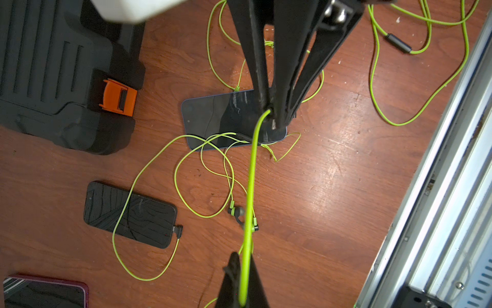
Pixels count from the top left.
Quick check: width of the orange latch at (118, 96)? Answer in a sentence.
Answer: It measures about 41 mm.
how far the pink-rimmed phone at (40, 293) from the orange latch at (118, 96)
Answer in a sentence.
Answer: It comes to 371 mm.
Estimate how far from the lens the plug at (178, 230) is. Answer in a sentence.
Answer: It's roughly 279 mm from the lens.
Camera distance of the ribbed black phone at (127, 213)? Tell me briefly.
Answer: 284 mm from the camera.
